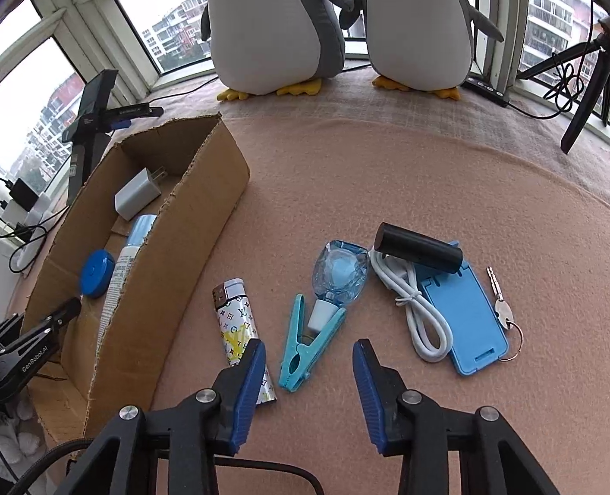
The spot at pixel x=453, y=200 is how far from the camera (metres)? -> 0.174 m
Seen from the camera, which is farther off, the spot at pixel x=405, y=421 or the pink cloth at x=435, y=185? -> The pink cloth at x=435, y=185
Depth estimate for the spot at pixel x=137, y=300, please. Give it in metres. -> 0.124 m
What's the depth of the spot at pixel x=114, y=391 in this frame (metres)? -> 0.106 m
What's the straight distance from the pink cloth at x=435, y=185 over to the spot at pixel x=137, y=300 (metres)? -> 0.216 m
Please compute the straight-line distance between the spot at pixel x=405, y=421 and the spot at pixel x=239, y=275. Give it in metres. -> 0.144 m
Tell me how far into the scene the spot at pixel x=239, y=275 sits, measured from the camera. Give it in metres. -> 0.180 m
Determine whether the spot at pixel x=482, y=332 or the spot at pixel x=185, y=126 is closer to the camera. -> The spot at pixel x=482, y=332
